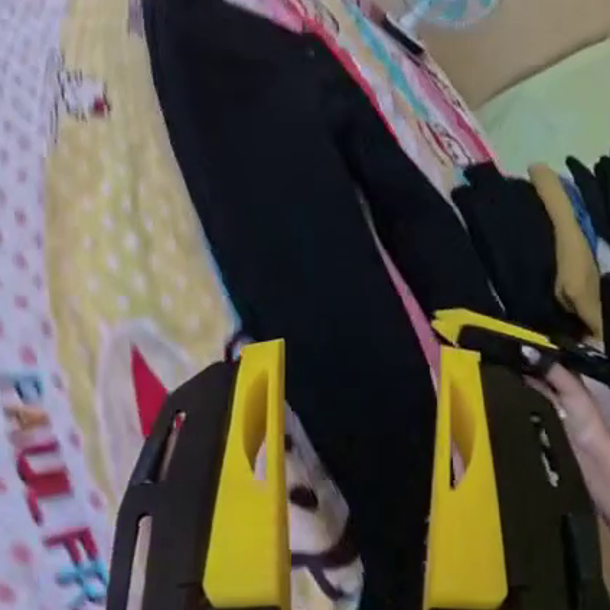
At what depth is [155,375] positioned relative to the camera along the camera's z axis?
0.23m

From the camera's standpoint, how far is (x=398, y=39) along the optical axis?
1266 millimetres

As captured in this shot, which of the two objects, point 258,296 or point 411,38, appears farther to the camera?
point 411,38

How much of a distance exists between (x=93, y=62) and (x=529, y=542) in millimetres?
457

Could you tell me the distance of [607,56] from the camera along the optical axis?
5.016ft

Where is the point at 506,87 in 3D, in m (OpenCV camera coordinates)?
(1.035, -1.219, 1.869)

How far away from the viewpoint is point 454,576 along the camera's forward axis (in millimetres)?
56

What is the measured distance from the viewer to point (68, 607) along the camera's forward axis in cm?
13.4

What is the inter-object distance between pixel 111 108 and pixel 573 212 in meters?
0.78

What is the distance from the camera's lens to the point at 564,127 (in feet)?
5.58

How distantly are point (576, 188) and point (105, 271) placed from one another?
85.3cm

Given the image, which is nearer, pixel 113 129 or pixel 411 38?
pixel 113 129

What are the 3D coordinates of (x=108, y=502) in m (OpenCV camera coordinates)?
(-0.100, 0.092, 0.174)

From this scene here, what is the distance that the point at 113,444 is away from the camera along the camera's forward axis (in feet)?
0.63

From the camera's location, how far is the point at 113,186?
28.0 centimetres

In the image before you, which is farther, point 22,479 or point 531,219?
point 531,219

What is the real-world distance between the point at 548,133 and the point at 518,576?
2.27 metres

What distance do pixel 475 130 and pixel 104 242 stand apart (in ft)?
4.32

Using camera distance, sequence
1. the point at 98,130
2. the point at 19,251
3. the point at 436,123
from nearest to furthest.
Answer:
1. the point at 19,251
2. the point at 98,130
3. the point at 436,123

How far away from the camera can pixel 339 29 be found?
902 millimetres

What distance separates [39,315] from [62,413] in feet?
0.19

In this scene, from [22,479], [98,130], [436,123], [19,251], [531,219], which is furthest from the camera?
[436,123]

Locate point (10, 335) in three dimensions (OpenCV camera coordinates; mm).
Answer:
(-158, 11, 188)
